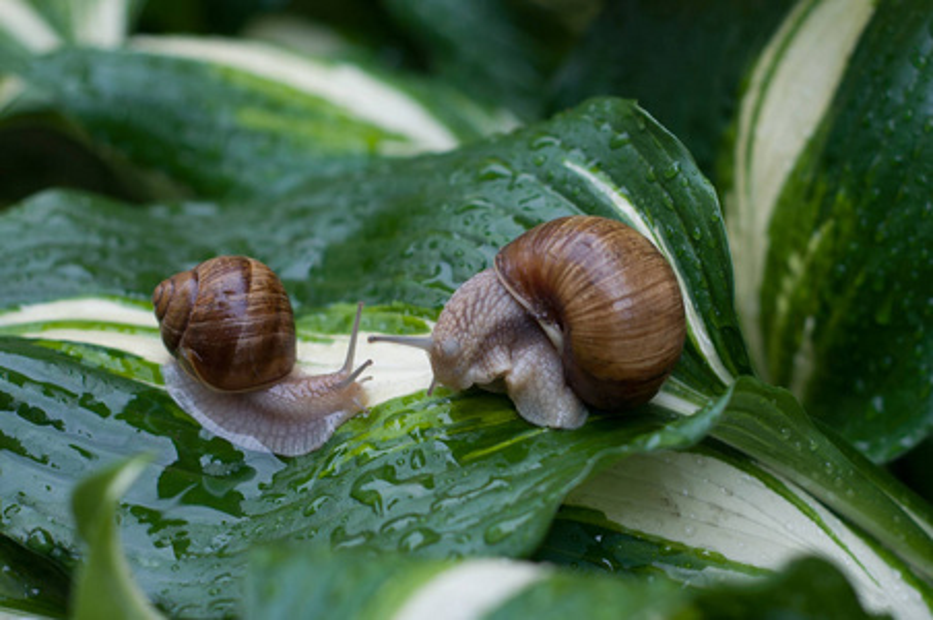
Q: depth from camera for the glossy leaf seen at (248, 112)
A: 34.5 centimeters
